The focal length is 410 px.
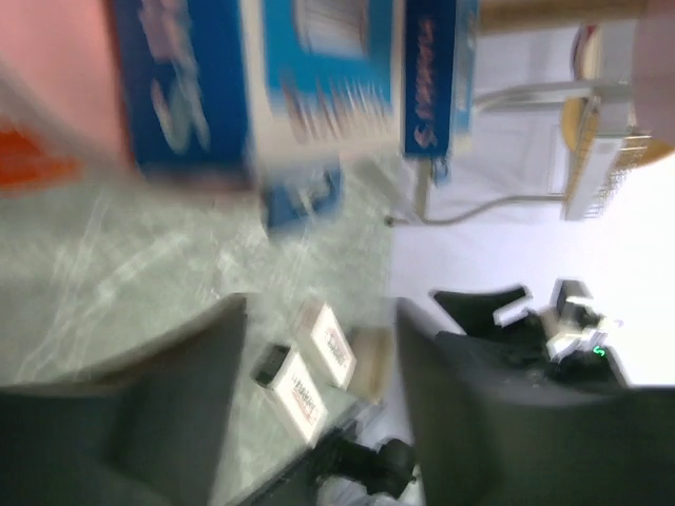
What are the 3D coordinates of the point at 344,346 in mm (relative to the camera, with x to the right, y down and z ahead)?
(13, 145, 661)

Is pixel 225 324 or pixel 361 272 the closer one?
pixel 225 324

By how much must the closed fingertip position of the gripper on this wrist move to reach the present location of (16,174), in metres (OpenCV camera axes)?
(-0.156, -0.059, 0.058)

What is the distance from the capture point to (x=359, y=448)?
73.3 centimetres

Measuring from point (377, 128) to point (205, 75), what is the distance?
8.1 centimetres

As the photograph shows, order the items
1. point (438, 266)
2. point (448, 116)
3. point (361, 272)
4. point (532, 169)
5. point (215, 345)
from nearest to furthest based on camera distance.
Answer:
point (215, 345) → point (448, 116) → point (361, 272) → point (532, 169) → point (438, 266)

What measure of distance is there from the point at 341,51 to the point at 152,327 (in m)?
0.31

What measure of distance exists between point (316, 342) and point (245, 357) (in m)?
0.12

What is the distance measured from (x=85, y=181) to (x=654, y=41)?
1.319ft

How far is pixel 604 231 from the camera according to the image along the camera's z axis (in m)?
0.81

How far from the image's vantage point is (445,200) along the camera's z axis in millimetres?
949

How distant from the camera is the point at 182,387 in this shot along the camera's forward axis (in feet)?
0.29

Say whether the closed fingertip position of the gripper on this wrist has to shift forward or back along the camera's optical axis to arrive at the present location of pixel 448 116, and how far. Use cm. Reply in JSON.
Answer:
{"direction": "forward", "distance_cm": 11.3}

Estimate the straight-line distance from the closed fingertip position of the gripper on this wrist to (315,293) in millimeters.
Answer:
481

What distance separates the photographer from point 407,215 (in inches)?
31.97

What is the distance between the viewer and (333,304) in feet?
2.28

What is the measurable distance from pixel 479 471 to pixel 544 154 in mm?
926

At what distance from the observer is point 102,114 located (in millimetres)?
90

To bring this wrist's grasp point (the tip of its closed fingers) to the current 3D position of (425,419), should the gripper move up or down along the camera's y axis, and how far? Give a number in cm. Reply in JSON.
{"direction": "down", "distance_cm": 2.0}

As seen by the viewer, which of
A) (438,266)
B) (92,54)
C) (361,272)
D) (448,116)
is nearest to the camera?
(92,54)

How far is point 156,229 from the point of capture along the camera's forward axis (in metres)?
0.35

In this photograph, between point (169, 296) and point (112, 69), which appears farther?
point (169, 296)

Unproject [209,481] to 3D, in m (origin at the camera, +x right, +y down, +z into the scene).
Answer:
(-0.033, 0.060, 0.108)

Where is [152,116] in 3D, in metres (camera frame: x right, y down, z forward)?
(-0.039, -0.030, 0.088)

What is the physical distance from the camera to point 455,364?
0.279 ft

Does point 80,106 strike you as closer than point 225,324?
Yes

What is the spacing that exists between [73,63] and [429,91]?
222mm
